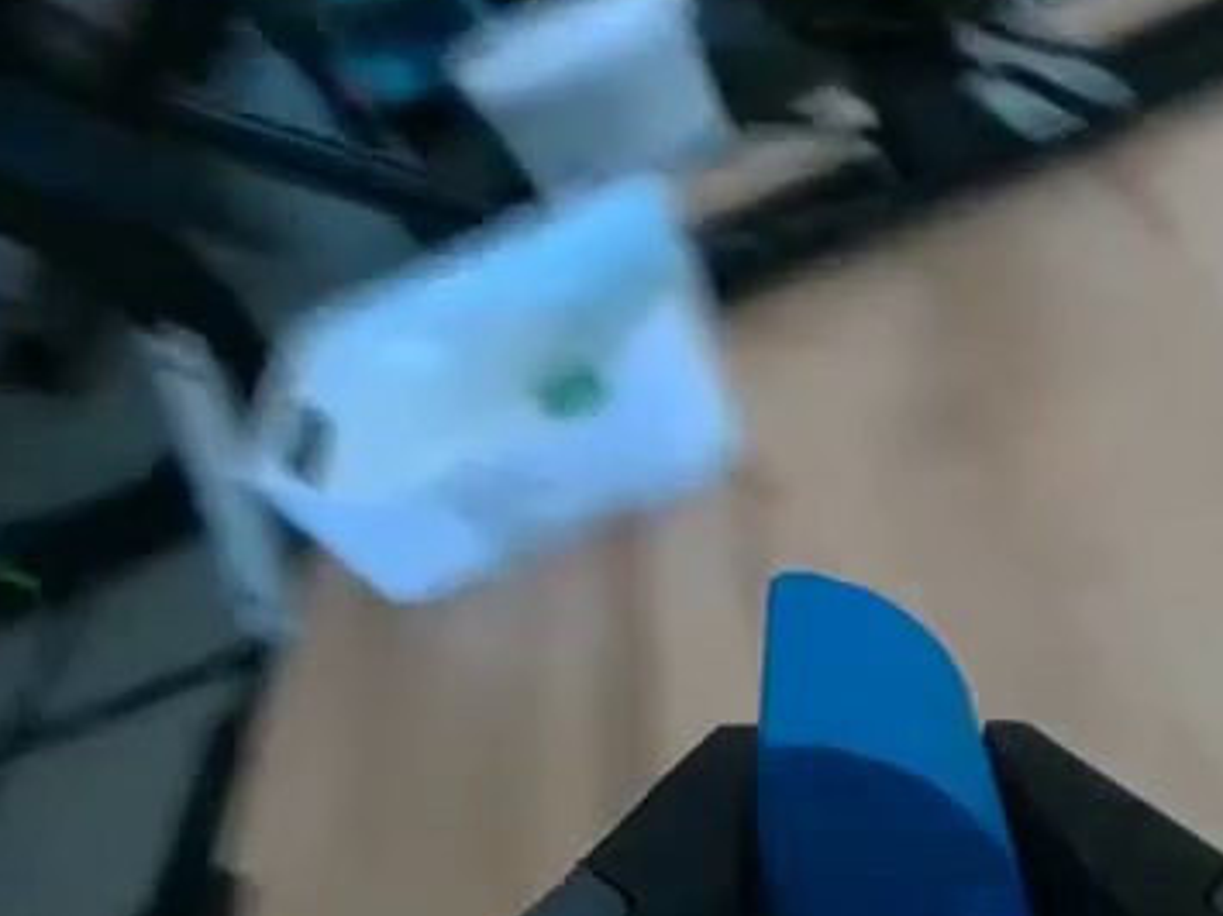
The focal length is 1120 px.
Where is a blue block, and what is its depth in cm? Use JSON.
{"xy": [869, 835], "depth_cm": 7.7}
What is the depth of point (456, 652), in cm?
45.3
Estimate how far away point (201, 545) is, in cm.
61.6
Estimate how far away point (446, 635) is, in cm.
46.4
